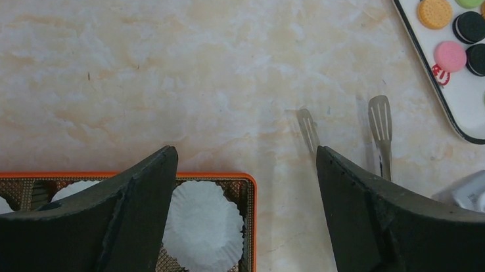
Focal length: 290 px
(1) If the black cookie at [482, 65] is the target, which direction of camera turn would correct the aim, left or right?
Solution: right
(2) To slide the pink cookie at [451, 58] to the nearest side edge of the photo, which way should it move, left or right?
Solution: right
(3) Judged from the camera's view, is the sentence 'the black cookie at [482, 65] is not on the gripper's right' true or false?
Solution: false
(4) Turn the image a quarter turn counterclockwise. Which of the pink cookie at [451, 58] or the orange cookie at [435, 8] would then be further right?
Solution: the pink cookie
